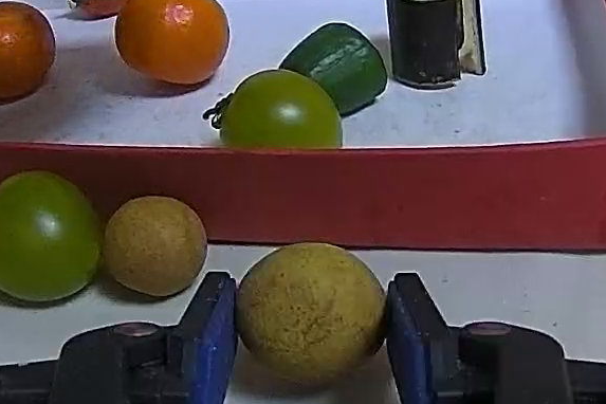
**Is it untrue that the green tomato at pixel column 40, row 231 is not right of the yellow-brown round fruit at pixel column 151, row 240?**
No.

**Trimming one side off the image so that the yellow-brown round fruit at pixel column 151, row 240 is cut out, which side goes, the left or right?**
Left.

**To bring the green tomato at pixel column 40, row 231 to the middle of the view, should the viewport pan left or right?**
Left.

